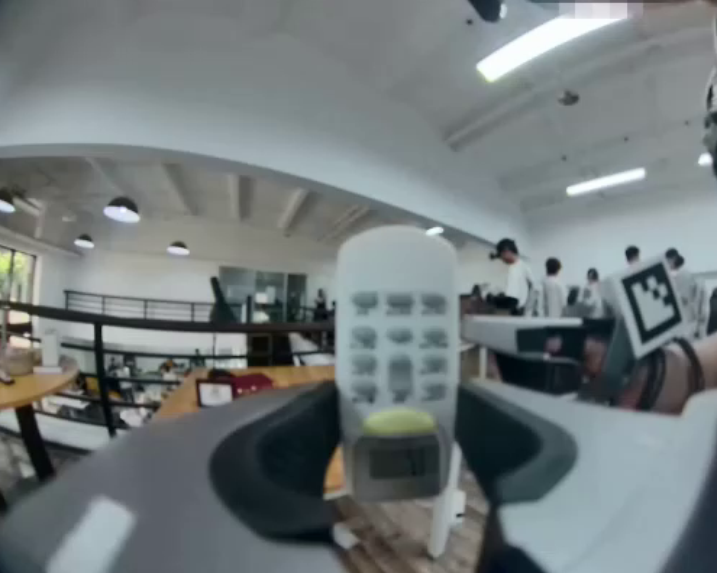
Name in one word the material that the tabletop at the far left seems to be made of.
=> Wood
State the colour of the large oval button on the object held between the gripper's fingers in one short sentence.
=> The large oval button is yellow-green.
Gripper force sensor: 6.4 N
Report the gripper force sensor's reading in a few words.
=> 6.4 N
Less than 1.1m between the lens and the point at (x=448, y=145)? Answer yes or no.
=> No
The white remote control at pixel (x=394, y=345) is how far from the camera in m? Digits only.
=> 0.09
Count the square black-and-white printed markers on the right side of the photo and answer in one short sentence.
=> There is one square black-and-white marker.
